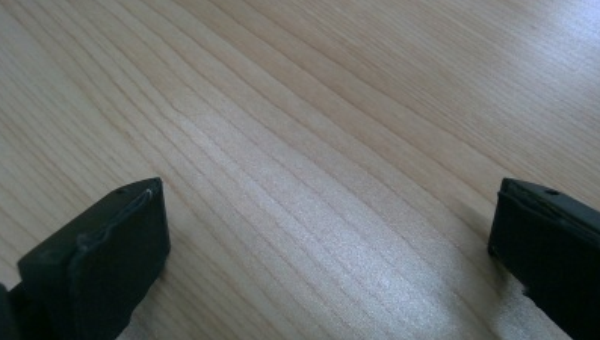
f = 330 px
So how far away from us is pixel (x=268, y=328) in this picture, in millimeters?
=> 87 mm.
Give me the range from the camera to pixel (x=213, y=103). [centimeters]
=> 12.1 cm.
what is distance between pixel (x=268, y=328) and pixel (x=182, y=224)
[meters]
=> 0.040 m.
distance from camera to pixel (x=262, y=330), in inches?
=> 3.4 in.
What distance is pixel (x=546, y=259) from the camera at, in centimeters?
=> 6.6 cm.
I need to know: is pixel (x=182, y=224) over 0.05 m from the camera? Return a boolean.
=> True
